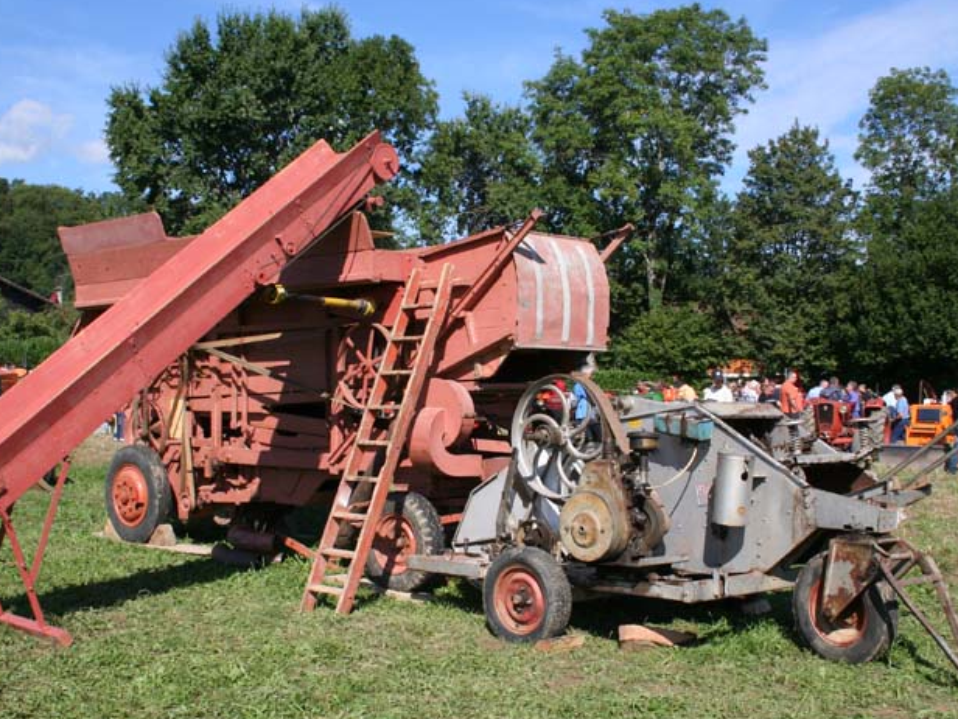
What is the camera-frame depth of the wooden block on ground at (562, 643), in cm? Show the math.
Edge pixels: (534, 648), (585, 636)
Real size across the line of sight ≈ 36.9 cm
Size in pixels = √((585 − 534)² + (648 − 636)²) = 52 px
Focal length ≈ 1070 px
Distance from the camera = focal length × real size ÷ size in pixels = 1070 × 36.9 ÷ 52 = 759.3 cm
